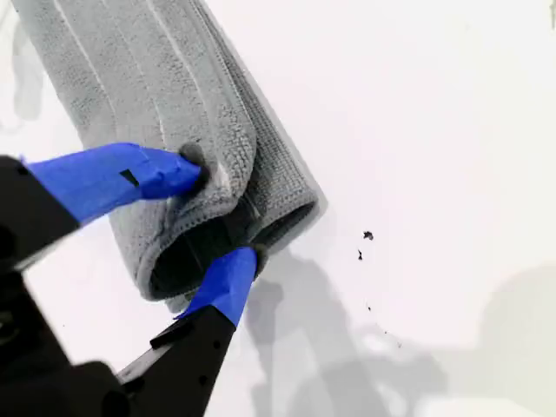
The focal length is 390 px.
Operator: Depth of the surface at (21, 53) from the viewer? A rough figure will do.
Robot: The distance between the camera and the surface at (21, 53) comes out to 0.31 meters.
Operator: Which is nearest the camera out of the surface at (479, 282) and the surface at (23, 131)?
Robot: For the surface at (479, 282) versus the surface at (23, 131), closer to the camera is the surface at (479, 282).
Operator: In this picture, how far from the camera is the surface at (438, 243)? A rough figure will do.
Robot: Along the camera's viewing axis, the surface at (438, 243) is 0.15 meters out.
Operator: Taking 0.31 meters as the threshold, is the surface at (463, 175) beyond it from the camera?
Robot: no
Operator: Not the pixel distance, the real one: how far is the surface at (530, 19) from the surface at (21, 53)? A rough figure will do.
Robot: Straight-line distance, the surface at (530, 19) to the surface at (21, 53): 0.35 meters.
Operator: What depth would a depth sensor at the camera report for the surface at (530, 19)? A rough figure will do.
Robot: The camera sees the surface at (530, 19) at a depth of 0.13 meters.
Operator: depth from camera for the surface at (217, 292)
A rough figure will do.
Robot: Seen from the camera, the surface at (217, 292) lies at a depth of 0.11 meters.
